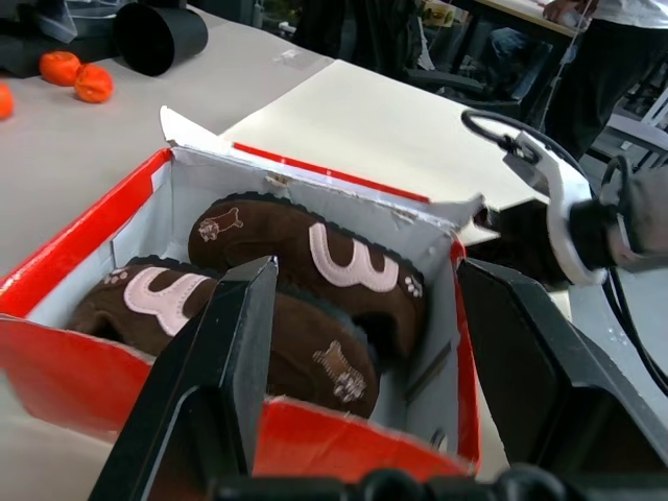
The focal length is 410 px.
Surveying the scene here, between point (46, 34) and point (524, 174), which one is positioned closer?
point (524, 174)

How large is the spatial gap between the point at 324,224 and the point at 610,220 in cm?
15.8

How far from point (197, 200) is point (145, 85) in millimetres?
282

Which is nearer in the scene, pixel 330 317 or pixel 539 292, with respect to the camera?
pixel 539 292

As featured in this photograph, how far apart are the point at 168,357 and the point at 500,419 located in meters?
0.061

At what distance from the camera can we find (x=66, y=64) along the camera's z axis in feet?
1.295

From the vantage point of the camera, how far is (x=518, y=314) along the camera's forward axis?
0.073 metres

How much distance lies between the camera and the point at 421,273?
0.251 m

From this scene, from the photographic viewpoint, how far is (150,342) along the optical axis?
165 millimetres

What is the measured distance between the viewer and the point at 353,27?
3.621 ft

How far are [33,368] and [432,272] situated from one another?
0.201 metres

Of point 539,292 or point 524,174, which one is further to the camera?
point 524,174

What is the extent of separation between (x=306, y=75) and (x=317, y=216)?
43.1 centimetres

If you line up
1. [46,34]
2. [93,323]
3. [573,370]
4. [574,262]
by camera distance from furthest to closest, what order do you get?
[46,34] > [574,262] > [93,323] > [573,370]

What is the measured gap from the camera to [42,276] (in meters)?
0.164

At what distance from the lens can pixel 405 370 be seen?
242mm

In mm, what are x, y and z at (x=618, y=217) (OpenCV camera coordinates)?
(155, -18, 223)

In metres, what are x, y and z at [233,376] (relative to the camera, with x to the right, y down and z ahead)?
(-0.015, 0.019, 0.062)

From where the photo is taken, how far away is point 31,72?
40.4cm

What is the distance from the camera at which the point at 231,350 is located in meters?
0.065

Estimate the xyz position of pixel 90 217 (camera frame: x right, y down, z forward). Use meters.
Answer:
(-0.110, -0.015, 0.185)

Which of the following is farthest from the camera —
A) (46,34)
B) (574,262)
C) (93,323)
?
(46,34)
